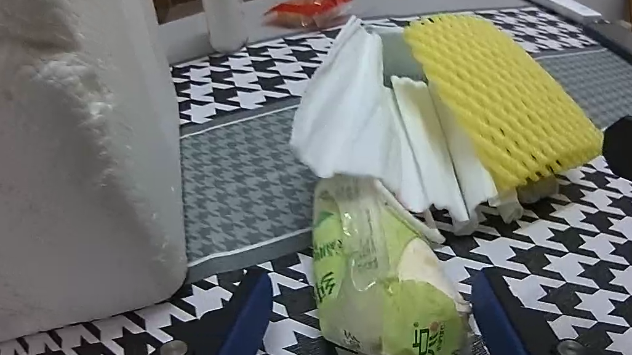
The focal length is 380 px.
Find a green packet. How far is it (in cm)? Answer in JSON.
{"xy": [387, 288], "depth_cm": 10.6}
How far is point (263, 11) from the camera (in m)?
0.402
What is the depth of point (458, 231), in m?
0.161
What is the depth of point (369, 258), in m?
0.116
